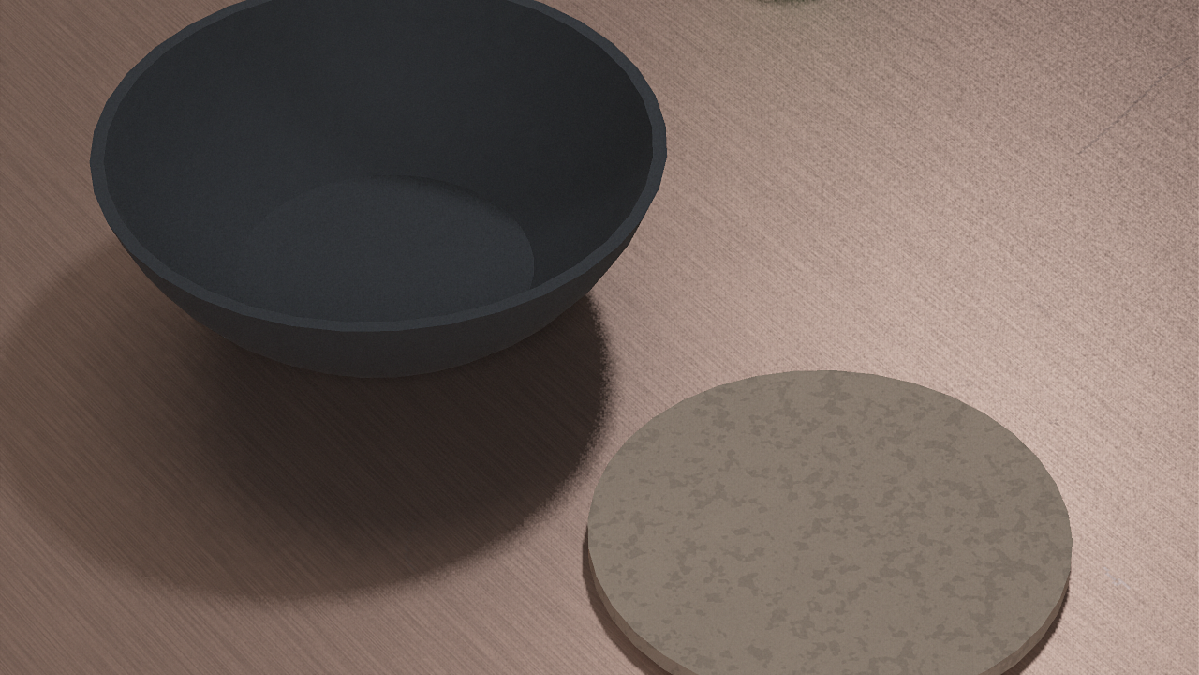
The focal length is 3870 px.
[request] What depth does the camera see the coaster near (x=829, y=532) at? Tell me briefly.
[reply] It's roughly 78.6 centimeters from the lens.
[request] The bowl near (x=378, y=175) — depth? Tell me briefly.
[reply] Looks like 87.4 centimeters.
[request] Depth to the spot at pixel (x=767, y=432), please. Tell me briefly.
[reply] 80.9 centimeters, roughly.
